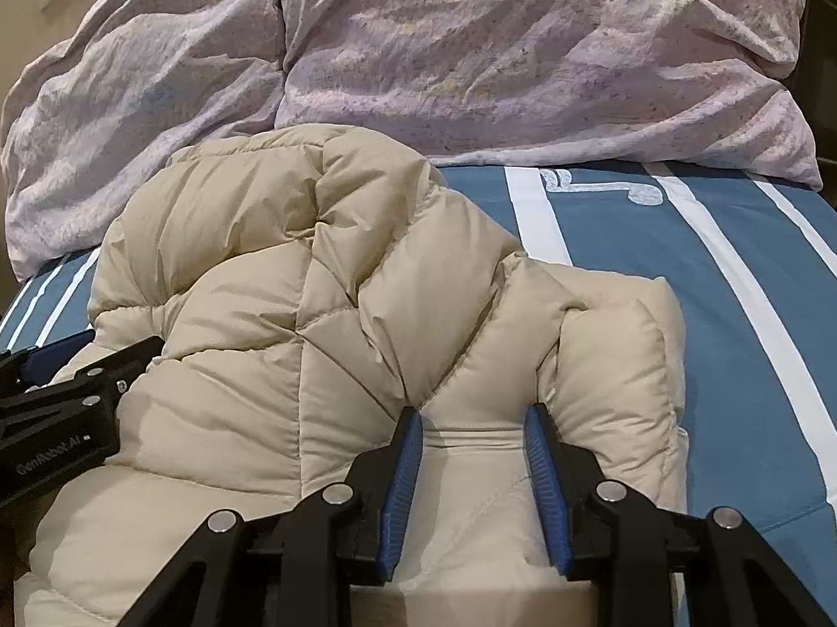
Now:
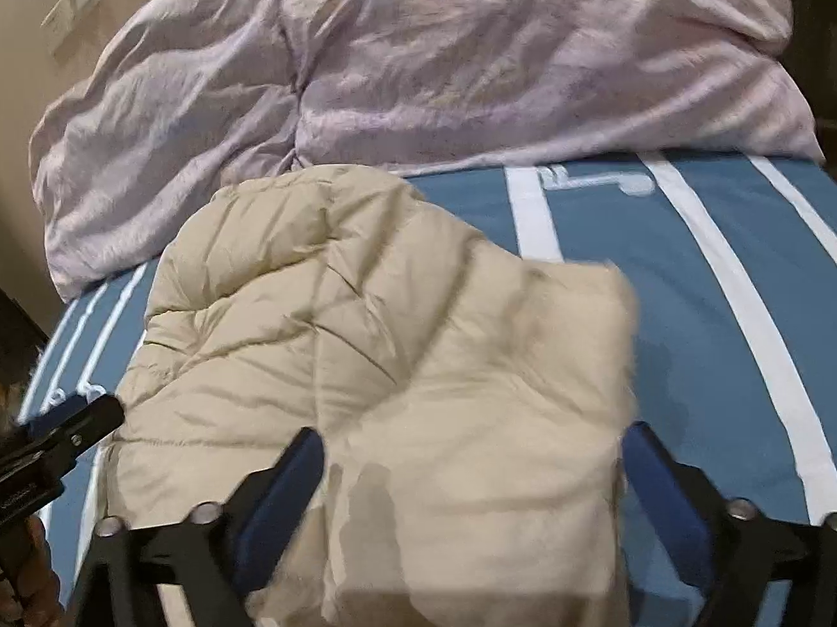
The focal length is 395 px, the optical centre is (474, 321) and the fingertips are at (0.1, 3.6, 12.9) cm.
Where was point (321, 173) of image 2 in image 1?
[308, 133]
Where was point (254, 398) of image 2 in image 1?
[209, 418]
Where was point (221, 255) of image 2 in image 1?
[176, 235]
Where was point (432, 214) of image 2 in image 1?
[457, 204]
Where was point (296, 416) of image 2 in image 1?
[266, 450]
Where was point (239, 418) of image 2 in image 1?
[187, 441]
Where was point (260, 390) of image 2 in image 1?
[218, 409]
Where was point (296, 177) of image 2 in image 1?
[275, 137]
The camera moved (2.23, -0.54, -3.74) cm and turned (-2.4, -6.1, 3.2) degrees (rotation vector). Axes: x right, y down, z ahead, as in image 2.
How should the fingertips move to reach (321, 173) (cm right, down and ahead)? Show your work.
In image 1: (308, 133)
Lens distortion: too large to triangulate
Depth by eye ≈ 17.6 cm
Right of the camera ≈ -7.6 cm
Down from the camera ≈ -7.4 cm
From the fingertips = (right, down, depth) − fingertips = (-7.6, -7.4, 17.6) − (0.1, 3.6, 12.9) = (-7.7, -11.0, 4.7) cm
Would the fingertips close on that exact spot? no
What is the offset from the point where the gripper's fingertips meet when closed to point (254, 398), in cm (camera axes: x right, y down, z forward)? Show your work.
In image 1: (209, 418)
Lens distortion: too large to triangulate
Depth by eye ≈ 13.9 cm
Right of the camera ≈ -8.9 cm
Down from the camera ≈ 3.1 cm
From the fingertips = (right, down, depth) − fingertips = (-8.9, 3.1, 13.9) − (0.1, 3.6, 12.9) = (-9.0, -0.5, 1.0) cm
Would the fingertips close on that exact spot? no
